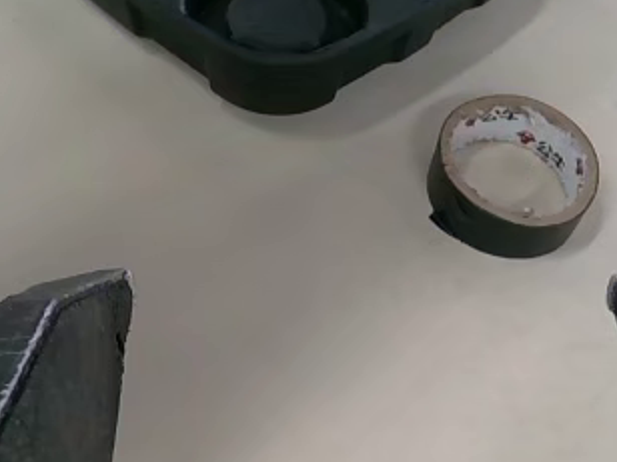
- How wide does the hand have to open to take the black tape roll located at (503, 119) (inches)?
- Just about 1.9 in.
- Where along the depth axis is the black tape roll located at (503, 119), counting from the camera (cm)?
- About 24.4 cm from the camera.
